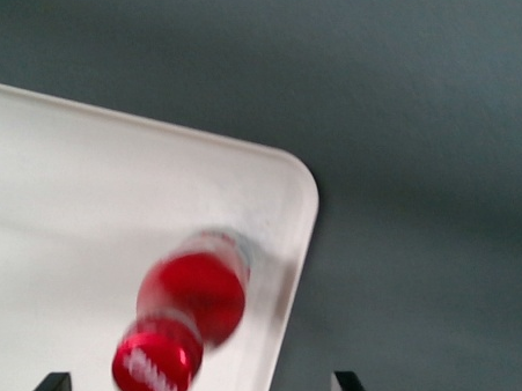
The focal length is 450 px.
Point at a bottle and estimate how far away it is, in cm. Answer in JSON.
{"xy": [159, 367], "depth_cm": 14.6}
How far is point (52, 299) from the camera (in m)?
0.33
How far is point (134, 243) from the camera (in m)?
0.33
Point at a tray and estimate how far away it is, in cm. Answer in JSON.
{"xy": [13, 211], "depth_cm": 32.8}
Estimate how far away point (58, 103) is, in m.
0.32
